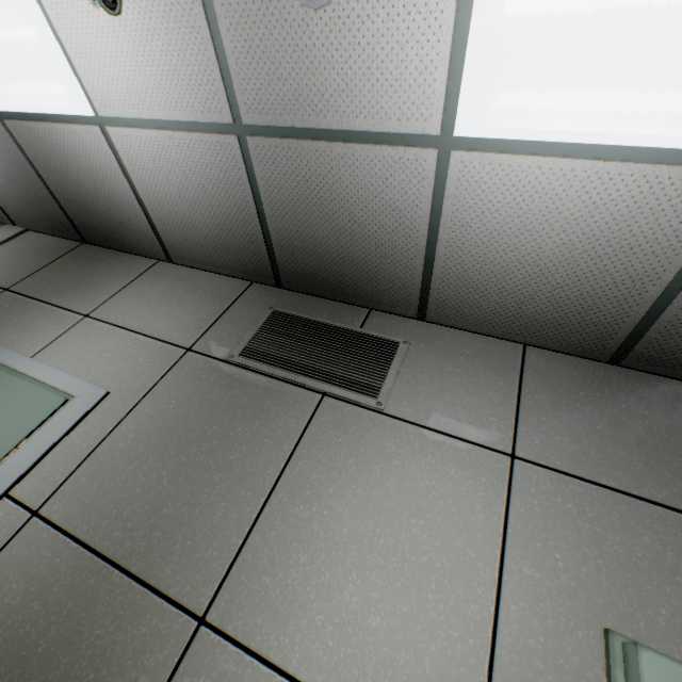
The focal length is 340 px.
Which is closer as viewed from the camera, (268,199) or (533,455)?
(533,455)

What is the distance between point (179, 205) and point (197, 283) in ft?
1.83

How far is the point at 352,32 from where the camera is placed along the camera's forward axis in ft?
4.06

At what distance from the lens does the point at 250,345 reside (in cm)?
205

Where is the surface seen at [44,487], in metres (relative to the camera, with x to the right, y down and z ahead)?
(-1.35, 0.67, 1.55)

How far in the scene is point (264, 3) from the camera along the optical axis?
1.28m

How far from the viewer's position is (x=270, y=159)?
5.67 feet

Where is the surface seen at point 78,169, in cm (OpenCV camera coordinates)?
(-183, -119, 238)

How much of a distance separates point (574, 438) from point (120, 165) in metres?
3.00

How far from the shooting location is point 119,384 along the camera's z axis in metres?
1.93

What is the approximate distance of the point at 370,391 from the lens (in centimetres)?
176

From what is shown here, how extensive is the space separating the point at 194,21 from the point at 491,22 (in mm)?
1186

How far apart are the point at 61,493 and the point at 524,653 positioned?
1.91 metres

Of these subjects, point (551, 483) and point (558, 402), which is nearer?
point (551, 483)

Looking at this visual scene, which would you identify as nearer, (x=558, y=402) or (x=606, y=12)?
(x=606, y=12)

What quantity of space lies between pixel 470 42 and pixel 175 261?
2358 mm

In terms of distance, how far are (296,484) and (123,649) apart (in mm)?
760

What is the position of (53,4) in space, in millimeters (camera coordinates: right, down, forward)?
(-1359, -1591, 1613)

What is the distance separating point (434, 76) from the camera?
1230 mm

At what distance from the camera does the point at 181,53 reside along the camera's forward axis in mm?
1535

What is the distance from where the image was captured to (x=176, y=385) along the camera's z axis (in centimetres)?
190

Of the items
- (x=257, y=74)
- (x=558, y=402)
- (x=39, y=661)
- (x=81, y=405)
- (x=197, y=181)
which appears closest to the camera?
(x=39, y=661)

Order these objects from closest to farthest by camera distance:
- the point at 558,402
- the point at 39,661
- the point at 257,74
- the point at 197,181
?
the point at 39,661 < the point at 257,74 < the point at 558,402 < the point at 197,181
